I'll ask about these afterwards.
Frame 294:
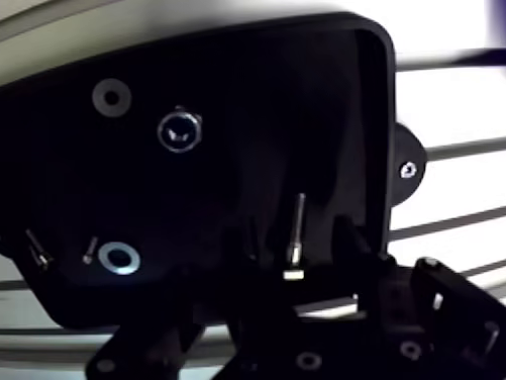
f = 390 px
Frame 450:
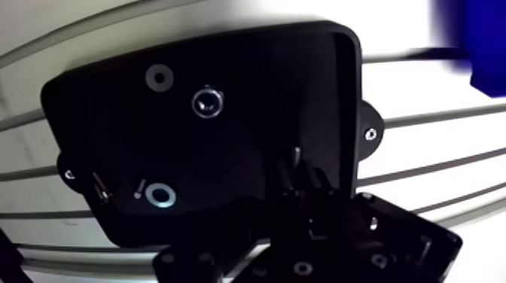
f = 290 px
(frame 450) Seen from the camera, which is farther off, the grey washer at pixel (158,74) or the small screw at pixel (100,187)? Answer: The small screw.
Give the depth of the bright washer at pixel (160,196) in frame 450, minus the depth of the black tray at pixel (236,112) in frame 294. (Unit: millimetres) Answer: 47 mm.
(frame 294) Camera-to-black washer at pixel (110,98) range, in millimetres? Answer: Approximately 157 mm.
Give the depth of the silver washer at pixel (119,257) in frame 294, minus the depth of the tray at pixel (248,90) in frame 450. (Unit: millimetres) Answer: 34 mm.
